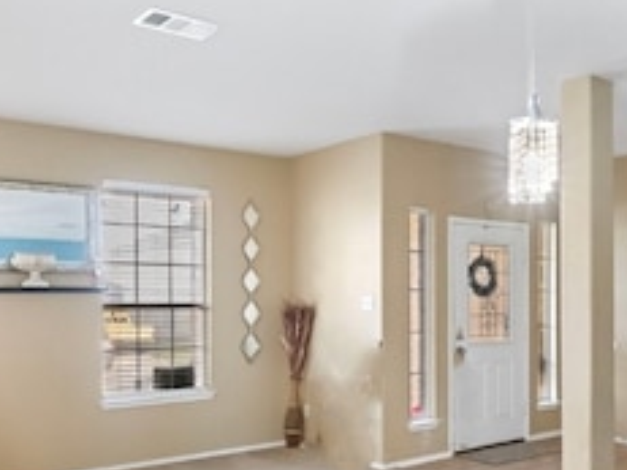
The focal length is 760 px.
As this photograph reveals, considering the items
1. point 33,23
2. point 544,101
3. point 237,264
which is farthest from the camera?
point 237,264

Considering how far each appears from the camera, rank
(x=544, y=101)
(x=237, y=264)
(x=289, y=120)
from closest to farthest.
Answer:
(x=544, y=101), (x=289, y=120), (x=237, y=264)

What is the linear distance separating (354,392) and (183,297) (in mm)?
1657

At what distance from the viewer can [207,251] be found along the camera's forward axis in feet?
22.3

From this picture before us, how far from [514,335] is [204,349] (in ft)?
8.80

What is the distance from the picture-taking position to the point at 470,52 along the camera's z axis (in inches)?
161

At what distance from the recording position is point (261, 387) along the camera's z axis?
6.90m

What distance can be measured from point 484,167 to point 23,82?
11.5 ft

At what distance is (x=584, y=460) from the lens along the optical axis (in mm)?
4125

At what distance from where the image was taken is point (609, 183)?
14.0ft

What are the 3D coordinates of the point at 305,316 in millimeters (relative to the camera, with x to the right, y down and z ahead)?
(-25, 726, 6822)

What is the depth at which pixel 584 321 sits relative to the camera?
13.7ft

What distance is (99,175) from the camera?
6394 mm

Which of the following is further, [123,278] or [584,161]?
[123,278]

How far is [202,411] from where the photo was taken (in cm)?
664

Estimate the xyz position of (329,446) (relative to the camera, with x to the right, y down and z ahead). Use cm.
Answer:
(17, 181, 649)

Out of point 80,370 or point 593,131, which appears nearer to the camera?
point 593,131

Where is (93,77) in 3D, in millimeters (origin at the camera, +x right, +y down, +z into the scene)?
(-1214, -896, 4949)

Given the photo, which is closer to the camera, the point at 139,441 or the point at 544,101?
the point at 544,101

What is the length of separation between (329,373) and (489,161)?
231cm

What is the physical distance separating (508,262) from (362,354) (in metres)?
1.64

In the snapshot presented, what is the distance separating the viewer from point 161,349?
262 inches

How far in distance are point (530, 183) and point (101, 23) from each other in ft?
7.51
